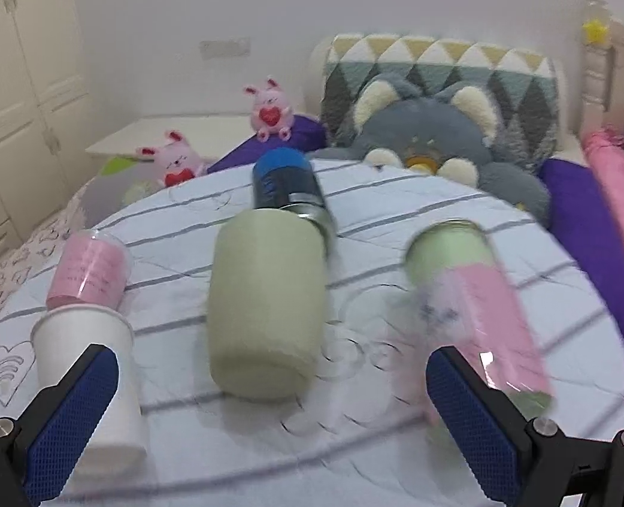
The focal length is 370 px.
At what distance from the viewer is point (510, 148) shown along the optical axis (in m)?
0.791

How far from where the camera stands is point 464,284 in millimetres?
189

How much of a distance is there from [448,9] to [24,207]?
6.652ft

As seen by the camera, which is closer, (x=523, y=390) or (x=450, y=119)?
(x=523, y=390)

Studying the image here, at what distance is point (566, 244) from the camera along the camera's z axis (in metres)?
0.526

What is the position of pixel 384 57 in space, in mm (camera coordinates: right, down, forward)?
(212, -538, 909)

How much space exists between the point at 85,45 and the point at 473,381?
2.226 m

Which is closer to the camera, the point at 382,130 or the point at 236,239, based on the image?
the point at 236,239

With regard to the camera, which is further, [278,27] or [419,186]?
[278,27]

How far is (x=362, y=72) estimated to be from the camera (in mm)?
929

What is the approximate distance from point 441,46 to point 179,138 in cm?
75.3

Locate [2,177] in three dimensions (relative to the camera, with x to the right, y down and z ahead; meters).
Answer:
(-1.495, -0.368, 1.307)

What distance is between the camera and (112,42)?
56.49 inches

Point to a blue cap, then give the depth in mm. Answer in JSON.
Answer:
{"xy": [281, 162], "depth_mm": 330}

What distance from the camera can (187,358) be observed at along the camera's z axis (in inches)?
9.37

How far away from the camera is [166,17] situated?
4.092 feet

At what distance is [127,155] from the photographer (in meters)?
1.281

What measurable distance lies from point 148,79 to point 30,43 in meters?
0.706
